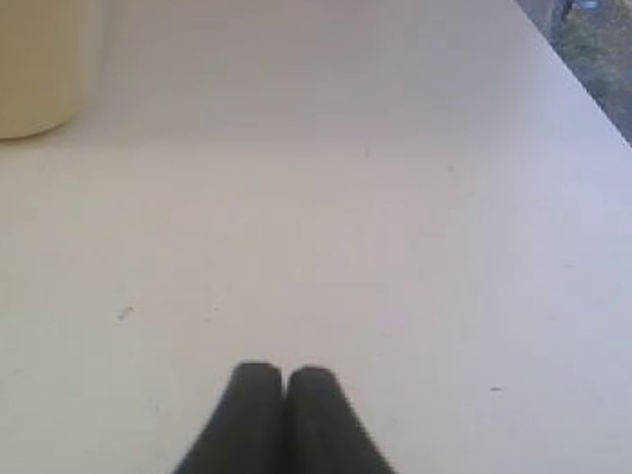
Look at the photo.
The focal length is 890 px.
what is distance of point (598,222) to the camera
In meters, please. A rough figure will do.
Depth: 0.40 m.
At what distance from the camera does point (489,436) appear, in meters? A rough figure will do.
The depth is 0.30 m.
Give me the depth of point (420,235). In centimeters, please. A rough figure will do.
Its depth is about 38 cm.
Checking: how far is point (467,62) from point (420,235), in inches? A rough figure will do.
It comes to 6 in.
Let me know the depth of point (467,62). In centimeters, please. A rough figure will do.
Around 51 cm.
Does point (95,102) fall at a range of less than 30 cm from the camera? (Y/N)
N
